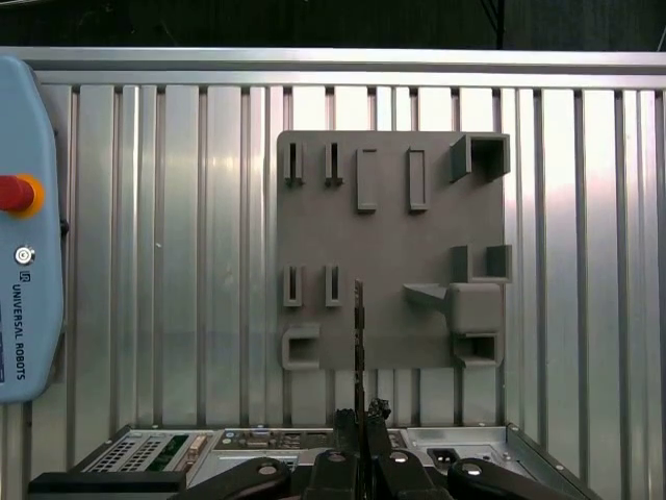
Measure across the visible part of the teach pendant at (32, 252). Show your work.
Actual size ≈ 27.9 cm
Opposite edges: (32, 70), (32, 399)
Size in pixels = 399 − 70 = 329 px
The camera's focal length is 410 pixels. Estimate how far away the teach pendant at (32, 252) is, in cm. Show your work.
Depth = focal length × actual size ÷ size in pixels = 410 × 27.9 ÷ 329 = 34.8 cm
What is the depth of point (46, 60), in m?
0.377
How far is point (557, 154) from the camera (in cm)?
38.7
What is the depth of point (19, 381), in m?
0.338
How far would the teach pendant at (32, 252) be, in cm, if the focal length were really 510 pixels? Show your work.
Depth = focal length × actual size ÷ size in pixels = 510 × 27.9 ÷ 329 = 43.2 cm
